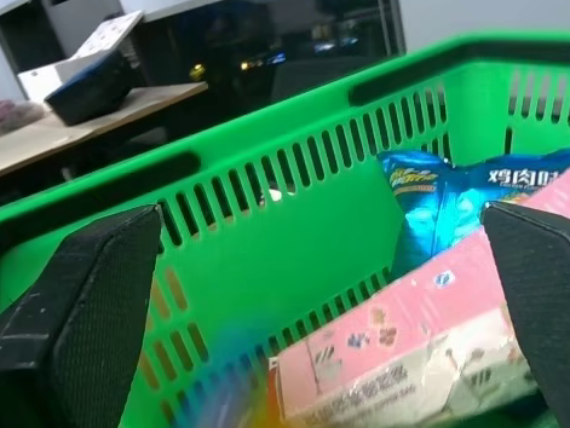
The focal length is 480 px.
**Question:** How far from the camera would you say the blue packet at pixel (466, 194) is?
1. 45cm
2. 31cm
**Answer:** 2

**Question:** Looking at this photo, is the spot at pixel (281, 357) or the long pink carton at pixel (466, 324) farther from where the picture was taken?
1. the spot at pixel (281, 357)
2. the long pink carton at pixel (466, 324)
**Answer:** 1

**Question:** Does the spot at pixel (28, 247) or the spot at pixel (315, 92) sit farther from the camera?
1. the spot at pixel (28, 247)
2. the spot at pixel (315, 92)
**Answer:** 2

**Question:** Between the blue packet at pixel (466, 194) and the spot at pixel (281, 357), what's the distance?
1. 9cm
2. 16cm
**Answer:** 2

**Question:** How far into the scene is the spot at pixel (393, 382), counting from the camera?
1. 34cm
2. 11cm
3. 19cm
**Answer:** 3

